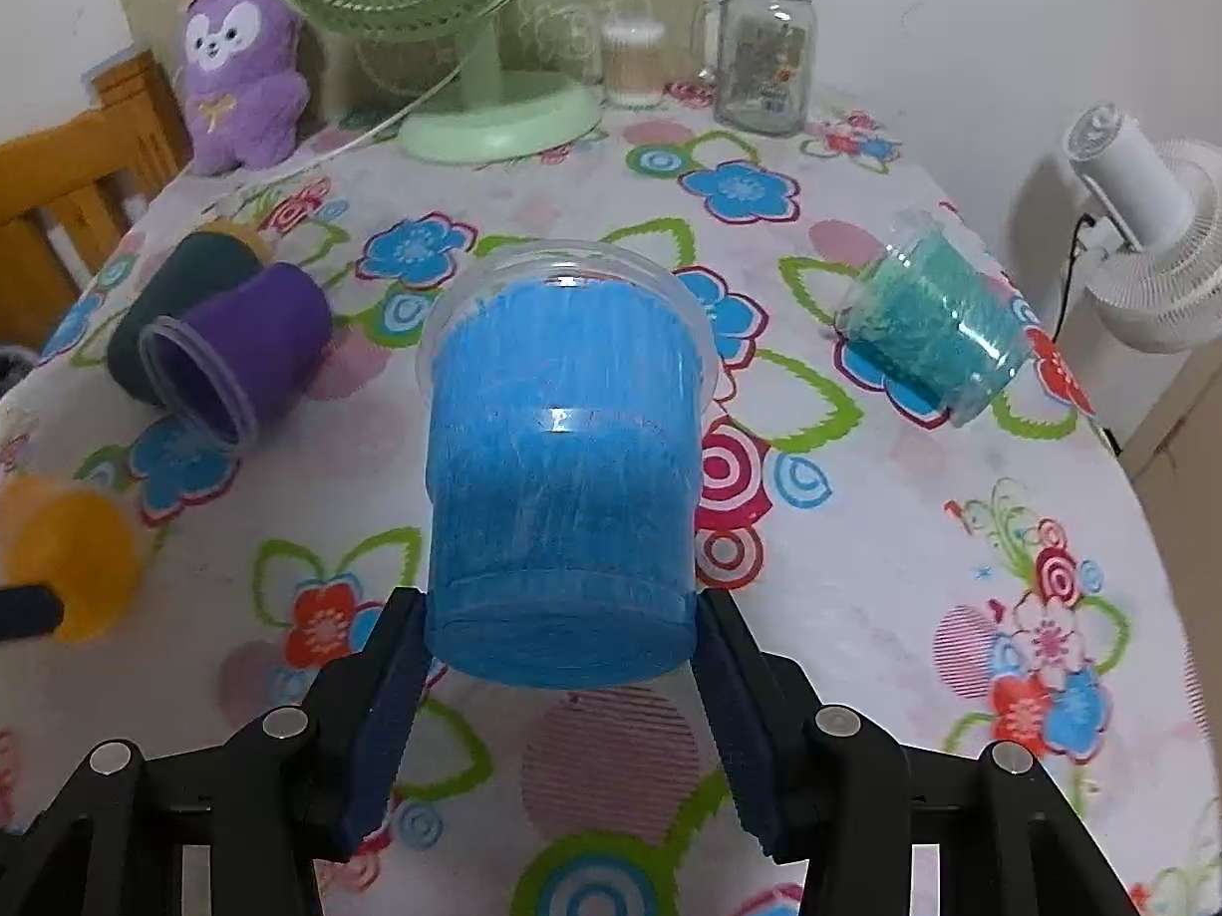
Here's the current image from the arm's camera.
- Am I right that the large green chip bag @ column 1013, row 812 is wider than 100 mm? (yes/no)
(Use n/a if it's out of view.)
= n/a
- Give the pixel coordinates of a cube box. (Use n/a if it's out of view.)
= n/a
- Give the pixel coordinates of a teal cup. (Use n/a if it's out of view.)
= column 935, row 325
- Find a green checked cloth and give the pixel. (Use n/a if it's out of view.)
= n/a
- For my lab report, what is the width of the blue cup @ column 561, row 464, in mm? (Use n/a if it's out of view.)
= 56
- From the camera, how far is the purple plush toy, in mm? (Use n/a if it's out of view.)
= 416
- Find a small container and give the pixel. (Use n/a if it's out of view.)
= column 631, row 61
